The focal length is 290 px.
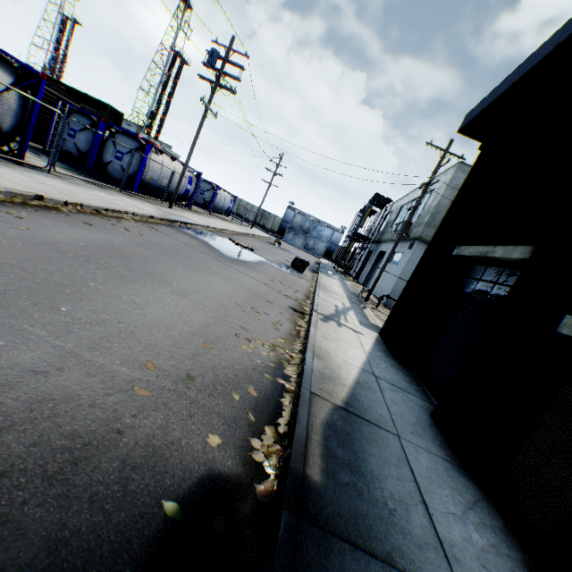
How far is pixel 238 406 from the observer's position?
333 centimetres

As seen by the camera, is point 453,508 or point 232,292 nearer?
point 453,508

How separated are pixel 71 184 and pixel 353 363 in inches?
456

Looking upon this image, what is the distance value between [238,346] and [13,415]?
291 centimetres

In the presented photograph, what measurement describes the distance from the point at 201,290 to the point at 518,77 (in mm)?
6908

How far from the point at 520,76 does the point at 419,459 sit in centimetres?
591

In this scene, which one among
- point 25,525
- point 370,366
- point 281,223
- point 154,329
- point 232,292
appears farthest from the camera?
point 281,223

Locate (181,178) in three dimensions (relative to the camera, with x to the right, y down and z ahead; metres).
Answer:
(-6.17, -6.38, 16.94)

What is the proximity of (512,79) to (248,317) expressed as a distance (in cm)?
635

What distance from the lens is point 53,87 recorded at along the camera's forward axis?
17734mm

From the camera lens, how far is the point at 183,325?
457cm

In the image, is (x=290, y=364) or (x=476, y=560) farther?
(x=290, y=364)

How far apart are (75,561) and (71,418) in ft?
3.39

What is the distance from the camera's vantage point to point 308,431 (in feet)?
10.3

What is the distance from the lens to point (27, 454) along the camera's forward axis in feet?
6.26

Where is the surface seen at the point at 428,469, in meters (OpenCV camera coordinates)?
(1.73, 2.23, 3.47)

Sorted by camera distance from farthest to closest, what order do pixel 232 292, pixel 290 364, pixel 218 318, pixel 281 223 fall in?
pixel 281 223, pixel 232 292, pixel 218 318, pixel 290 364

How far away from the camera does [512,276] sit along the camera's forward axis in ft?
18.0

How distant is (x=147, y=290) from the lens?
5.20 m

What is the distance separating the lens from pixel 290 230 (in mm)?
53812

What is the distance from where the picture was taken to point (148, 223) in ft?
36.4

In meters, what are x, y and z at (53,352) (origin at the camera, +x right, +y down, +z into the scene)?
(-2.31, 0.66, 2.84)

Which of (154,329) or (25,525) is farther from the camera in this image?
(154,329)
